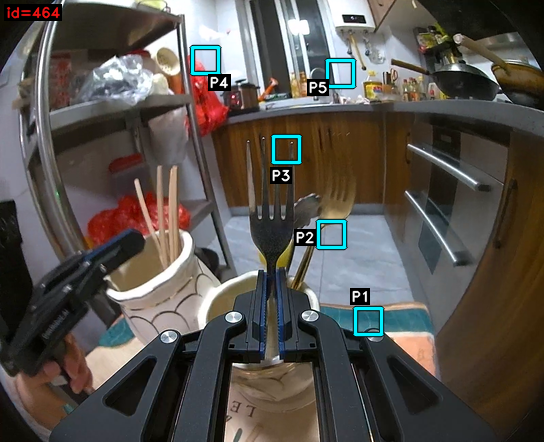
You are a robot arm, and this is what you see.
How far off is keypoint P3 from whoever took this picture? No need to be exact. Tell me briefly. I'd estimate 1.3 metres.
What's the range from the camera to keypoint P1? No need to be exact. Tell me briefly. It's about 0.2 metres away.
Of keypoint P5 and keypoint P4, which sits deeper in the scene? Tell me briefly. Keypoint P5, by depth.
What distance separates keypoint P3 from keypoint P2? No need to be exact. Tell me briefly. Roughly 0.6 metres.
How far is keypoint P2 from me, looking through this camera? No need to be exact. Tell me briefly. 1.3 metres or so.
